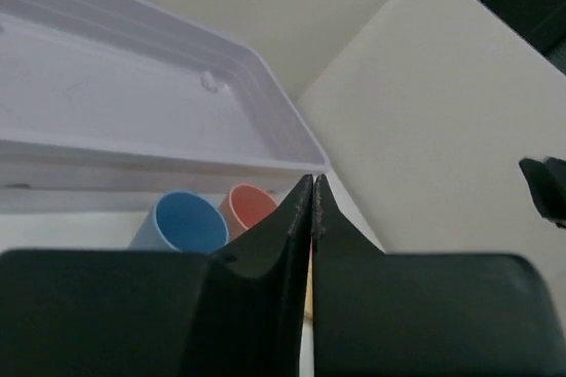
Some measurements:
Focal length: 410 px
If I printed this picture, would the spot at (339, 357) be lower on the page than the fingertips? Yes.
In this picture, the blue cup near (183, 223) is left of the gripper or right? Left, judging by the image.
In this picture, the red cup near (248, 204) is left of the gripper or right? Left, judging by the image.
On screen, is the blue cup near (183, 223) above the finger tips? No.
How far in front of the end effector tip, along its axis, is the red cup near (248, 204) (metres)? 0.190 metres or so.
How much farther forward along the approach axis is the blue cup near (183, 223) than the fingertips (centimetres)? 13.0 centimetres more.
